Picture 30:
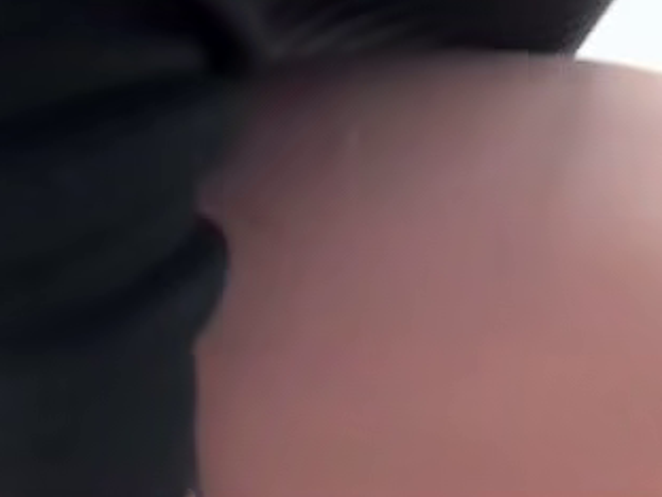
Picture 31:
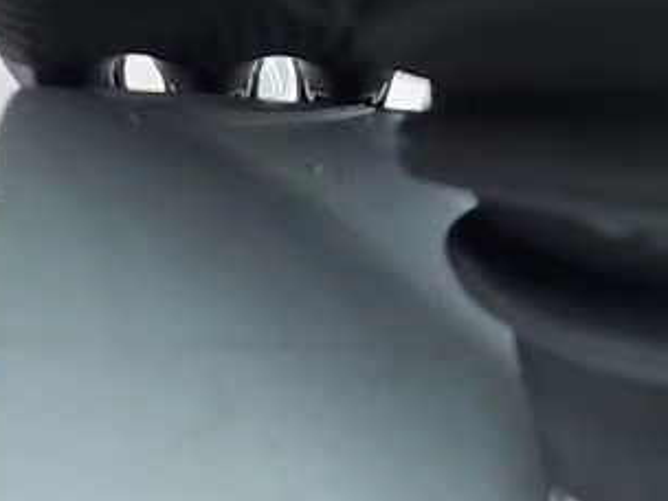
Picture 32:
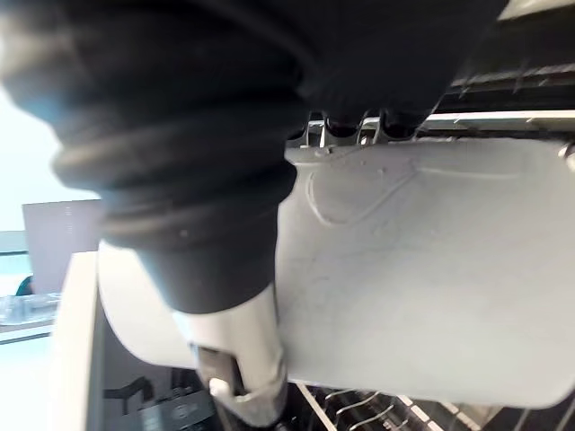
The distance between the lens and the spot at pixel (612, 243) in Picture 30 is 10 cm.
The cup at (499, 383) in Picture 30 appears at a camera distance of 9 cm.
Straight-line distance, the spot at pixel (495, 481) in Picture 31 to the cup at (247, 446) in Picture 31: 3 cm.
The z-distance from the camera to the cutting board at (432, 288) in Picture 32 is 8 cm.
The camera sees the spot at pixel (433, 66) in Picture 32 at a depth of 7 cm.
